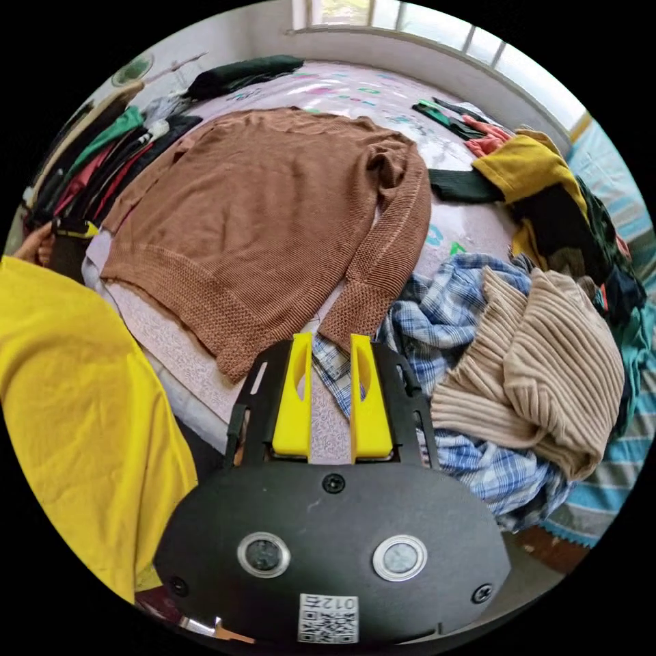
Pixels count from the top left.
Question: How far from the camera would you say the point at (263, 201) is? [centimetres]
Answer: 28.3 centimetres

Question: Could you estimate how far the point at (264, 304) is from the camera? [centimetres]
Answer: 25.5 centimetres

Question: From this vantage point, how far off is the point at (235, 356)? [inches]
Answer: 9.7 inches

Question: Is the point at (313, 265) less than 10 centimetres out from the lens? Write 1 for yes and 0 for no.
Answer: 0

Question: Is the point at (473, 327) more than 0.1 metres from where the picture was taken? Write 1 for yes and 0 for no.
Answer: 1

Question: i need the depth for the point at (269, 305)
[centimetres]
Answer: 25.5 centimetres

